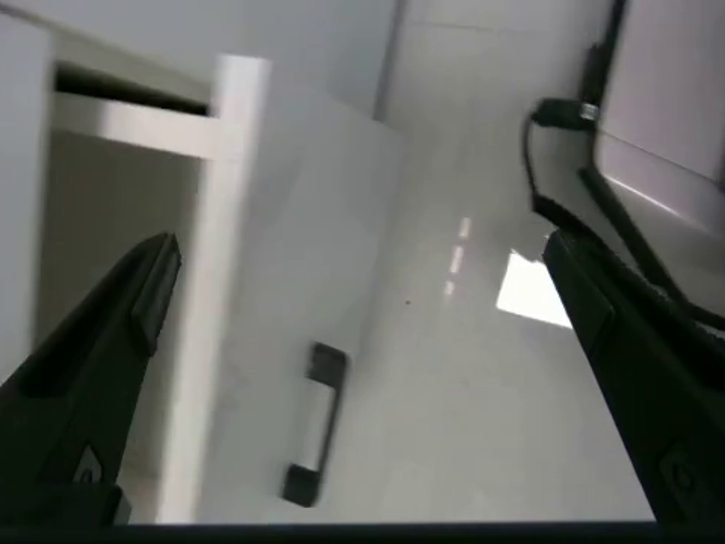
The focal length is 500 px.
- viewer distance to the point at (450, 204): 65.5cm
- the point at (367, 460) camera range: 72.2cm
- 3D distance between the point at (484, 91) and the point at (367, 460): 53.1cm
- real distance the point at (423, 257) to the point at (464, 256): 5.3cm
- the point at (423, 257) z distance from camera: 67.1cm
